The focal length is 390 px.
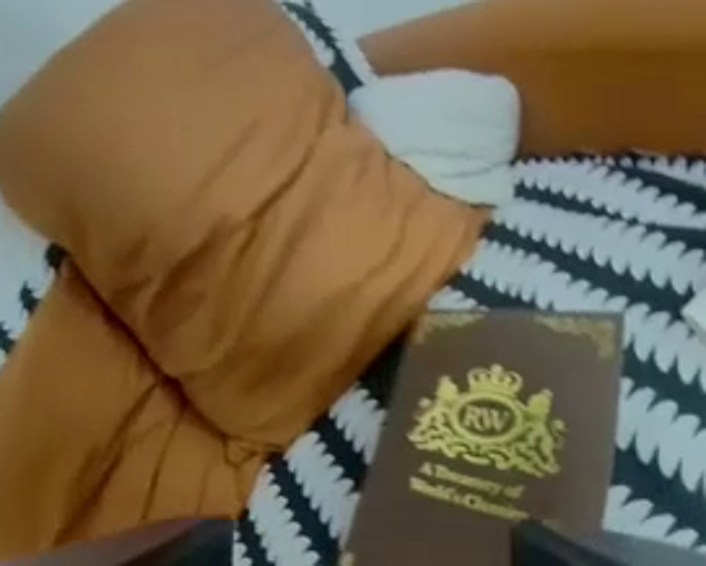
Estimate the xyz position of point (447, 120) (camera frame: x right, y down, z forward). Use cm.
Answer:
(9.8, -17.1, 39.5)

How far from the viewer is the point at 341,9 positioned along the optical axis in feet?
1.94

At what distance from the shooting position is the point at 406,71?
0.46 meters

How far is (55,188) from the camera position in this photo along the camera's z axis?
1.127 ft

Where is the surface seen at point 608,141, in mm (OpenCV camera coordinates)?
(246, -142, 336)

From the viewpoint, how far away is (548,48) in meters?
0.31

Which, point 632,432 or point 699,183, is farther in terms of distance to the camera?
point 699,183

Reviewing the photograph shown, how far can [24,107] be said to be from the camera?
0.34 meters

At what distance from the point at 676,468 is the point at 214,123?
0.46m

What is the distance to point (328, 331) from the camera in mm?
356

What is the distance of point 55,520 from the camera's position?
318 mm

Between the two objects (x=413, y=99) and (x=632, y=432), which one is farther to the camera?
(x=413, y=99)

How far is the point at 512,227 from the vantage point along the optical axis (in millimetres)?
385

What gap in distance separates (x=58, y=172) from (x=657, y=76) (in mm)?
548

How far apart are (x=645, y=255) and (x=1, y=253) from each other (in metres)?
0.74

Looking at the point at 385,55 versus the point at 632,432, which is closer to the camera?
the point at 632,432

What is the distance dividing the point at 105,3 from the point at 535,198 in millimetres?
575
